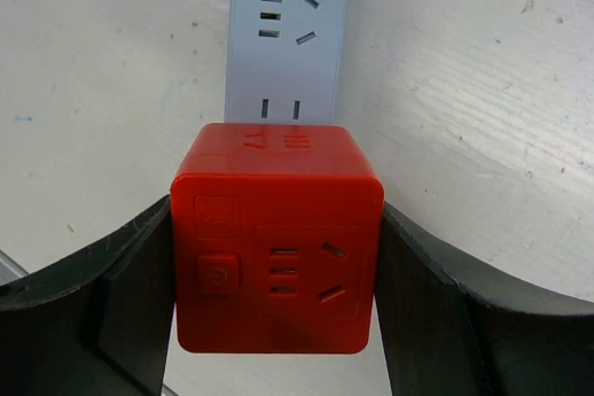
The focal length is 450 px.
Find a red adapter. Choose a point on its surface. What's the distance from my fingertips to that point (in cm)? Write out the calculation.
Where the fingertips would meet: at (276, 209), depth ≈ 14.9 cm
Red adapter: at (278, 204), depth ≈ 12.1 cm
Ahead = object depth - fingertip depth = 12.1 - 14.9 = -2.8 cm
Right of the fingertips ≈ 0.1 cm
Down from the fingertips ≈ -0.5 cm
Straight-line distance = √(ahead² + right² + down²) = √((-2.8)² + 0.1² + (-0.5)²) = 2.8 cm
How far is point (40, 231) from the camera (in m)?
0.282
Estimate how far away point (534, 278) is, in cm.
20.4
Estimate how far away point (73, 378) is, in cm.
7.0
